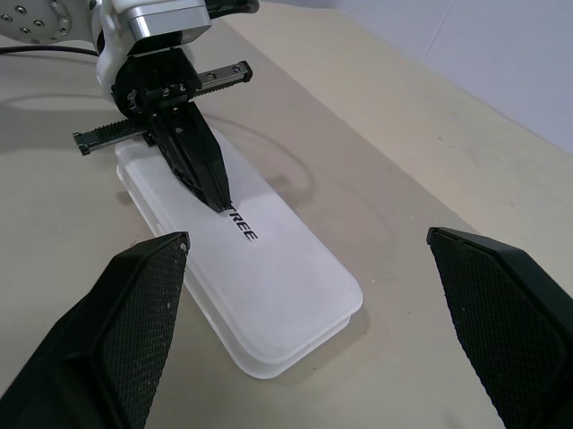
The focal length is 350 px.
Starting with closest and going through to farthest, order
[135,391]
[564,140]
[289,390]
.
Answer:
1. [135,391]
2. [289,390]
3. [564,140]

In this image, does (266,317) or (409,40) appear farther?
(409,40)

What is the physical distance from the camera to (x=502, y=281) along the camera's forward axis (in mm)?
70

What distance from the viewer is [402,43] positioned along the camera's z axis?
678mm

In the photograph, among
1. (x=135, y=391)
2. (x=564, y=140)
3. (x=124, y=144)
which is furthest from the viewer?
(x=564, y=140)

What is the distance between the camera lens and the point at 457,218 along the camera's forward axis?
34.3 cm

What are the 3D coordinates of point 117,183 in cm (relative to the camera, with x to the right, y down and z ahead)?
(-11.7, -2.2, 25.2)

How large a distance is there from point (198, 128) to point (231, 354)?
138 millimetres

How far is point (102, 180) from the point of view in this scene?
9.84 inches

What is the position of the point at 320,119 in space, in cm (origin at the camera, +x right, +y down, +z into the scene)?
(4.5, -11.1, 41.1)

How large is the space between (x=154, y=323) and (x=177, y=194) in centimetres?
16.5

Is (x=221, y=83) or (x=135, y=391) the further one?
(x=221, y=83)

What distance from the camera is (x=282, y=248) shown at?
22.3 cm

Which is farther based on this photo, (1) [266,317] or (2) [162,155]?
(2) [162,155]

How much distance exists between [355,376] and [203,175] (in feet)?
0.493

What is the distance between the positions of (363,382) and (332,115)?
1.025 ft

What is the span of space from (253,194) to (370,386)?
14.1 cm

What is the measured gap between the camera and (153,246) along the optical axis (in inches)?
3.29

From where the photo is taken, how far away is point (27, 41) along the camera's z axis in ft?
0.792

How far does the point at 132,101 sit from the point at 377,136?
29.3 centimetres

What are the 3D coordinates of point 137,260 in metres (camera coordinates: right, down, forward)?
(-0.031, 0.010, 0.074)

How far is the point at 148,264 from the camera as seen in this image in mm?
75

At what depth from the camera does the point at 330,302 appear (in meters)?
0.212
